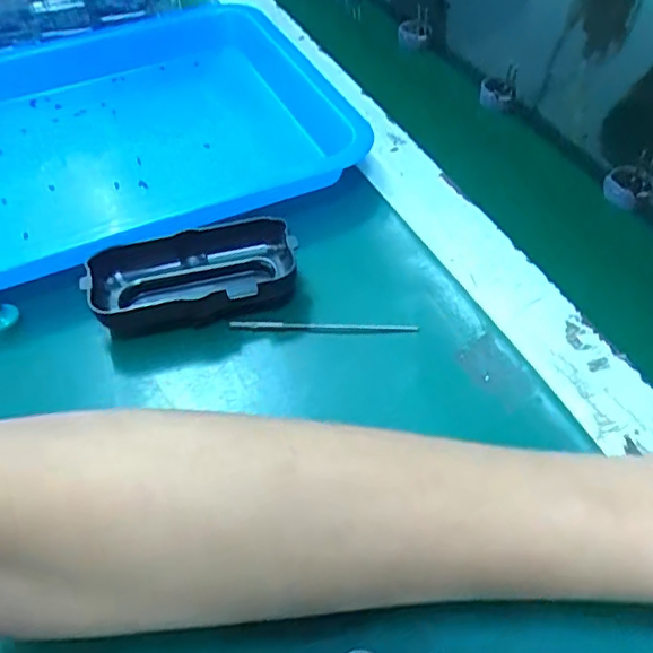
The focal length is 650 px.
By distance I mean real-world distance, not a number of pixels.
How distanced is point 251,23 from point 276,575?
503 millimetres

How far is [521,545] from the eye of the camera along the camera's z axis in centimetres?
19.0

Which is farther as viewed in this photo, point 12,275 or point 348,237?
point 348,237

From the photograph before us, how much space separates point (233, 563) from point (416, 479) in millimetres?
59

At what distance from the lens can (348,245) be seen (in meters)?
0.390

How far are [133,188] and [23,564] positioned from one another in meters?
0.306

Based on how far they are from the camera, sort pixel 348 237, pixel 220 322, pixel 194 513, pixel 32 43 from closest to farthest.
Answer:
pixel 194 513 → pixel 220 322 → pixel 348 237 → pixel 32 43

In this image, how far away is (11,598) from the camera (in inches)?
7.22

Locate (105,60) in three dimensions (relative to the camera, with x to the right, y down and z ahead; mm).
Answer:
(-182, -219, 535)

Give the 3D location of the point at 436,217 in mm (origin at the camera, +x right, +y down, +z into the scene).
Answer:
(68, -67, 399)

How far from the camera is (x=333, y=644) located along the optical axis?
0.232m

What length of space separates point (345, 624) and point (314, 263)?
20.5cm

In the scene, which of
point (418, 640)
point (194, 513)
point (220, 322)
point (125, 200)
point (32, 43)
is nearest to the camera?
point (194, 513)

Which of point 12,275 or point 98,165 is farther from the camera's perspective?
point 98,165

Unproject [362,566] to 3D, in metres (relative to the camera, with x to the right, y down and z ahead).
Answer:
(0.010, 0.070, 0.188)

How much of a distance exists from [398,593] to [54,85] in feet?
1.608

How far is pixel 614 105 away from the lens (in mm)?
1213

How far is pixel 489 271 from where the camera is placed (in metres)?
0.367

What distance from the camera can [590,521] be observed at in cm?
19.2

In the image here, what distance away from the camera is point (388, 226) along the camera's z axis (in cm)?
38.8

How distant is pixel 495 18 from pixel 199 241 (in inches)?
42.70

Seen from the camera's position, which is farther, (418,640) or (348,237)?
(348,237)

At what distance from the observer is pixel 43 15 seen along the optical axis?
1.753ft
